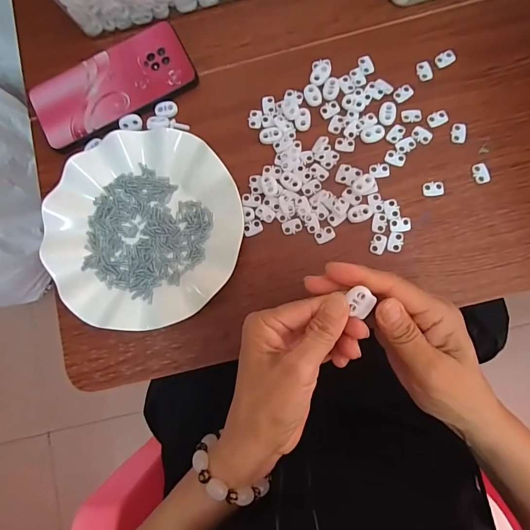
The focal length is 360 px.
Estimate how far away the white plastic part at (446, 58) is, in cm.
35.6
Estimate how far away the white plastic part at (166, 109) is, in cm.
37.1
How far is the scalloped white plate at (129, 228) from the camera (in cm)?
34.5
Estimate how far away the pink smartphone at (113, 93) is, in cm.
37.2
